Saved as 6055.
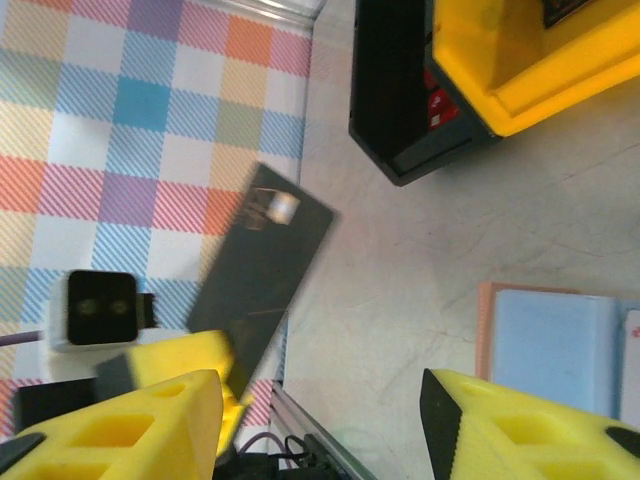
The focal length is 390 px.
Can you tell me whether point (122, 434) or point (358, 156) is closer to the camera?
Point (122, 434).
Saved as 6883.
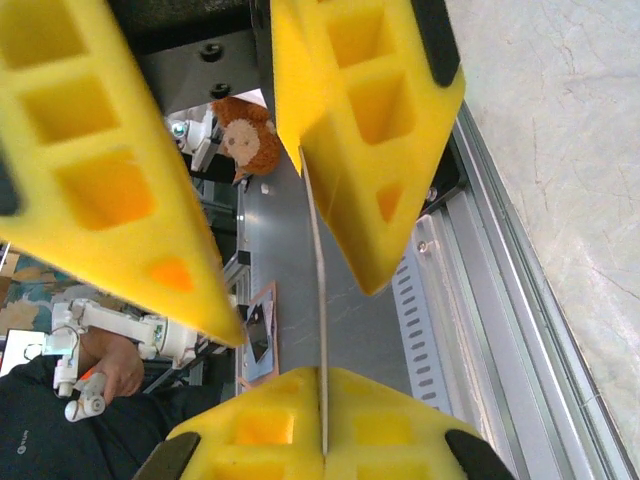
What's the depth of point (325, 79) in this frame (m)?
About 0.06 meters.
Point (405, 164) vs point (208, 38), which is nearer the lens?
Point (405, 164).
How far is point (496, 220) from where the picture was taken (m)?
About 0.31 meters.
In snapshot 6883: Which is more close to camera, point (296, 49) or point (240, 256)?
Point (296, 49).
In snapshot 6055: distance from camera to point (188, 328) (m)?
About 0.18 meters.
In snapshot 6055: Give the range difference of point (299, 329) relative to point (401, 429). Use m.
About 0.29 meters.
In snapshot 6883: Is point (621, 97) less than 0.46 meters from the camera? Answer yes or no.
Yes.
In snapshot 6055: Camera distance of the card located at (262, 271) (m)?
About 0.15 meters.
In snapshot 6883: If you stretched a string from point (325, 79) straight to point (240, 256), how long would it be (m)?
About 0.74 meters.
